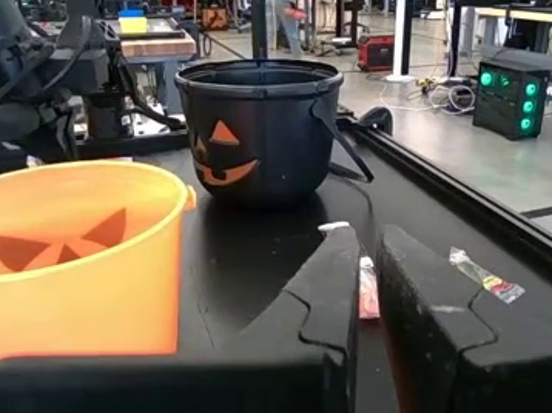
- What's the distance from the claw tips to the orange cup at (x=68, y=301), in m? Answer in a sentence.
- I estimate 0.169 m.
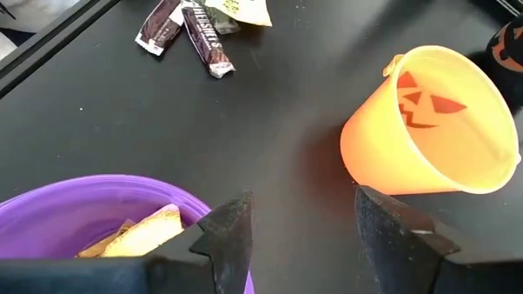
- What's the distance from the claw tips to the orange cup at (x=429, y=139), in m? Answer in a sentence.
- I estimate 0.304 m.
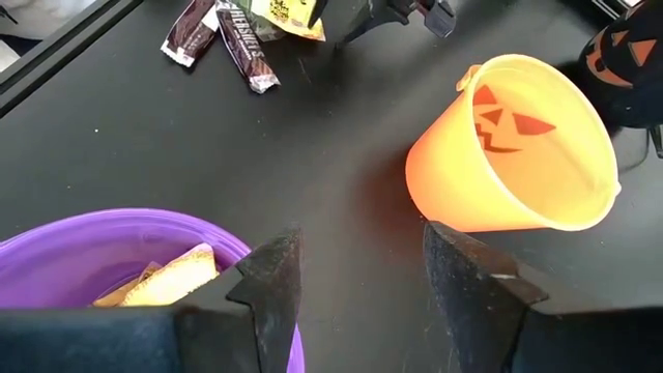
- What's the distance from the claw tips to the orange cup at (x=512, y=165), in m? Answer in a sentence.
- I estimate 0.305 m.
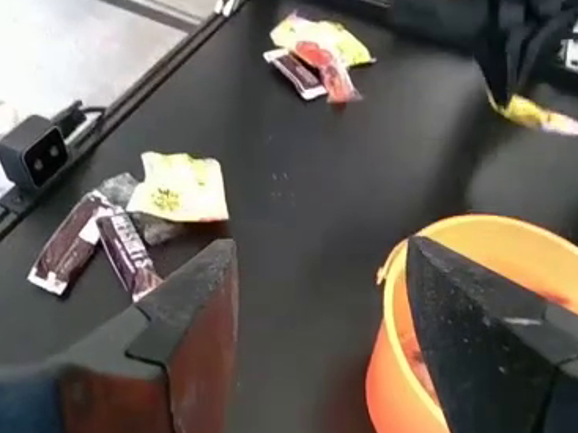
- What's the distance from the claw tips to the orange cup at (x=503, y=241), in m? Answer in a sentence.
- I estimate 0.247 m.
